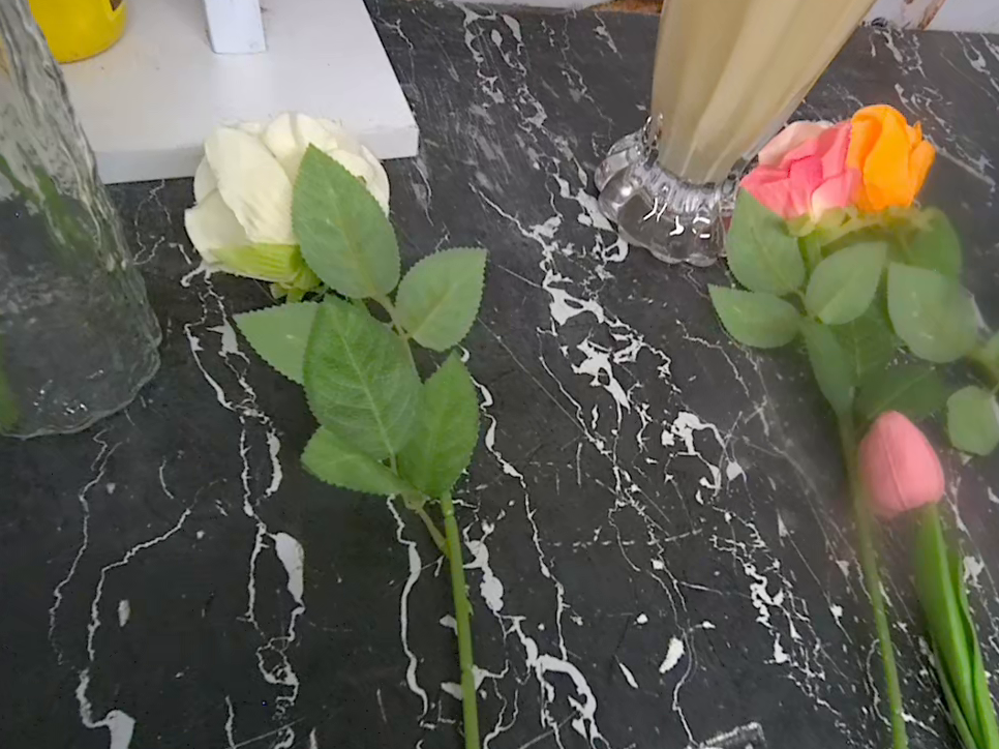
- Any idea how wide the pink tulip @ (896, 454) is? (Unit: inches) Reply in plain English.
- I'd estimate 1.3 in.
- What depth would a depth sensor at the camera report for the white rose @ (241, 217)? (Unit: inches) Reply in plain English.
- Around 11.2 in.
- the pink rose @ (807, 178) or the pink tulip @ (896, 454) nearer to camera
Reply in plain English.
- Pretty sure it's the pink tulip.
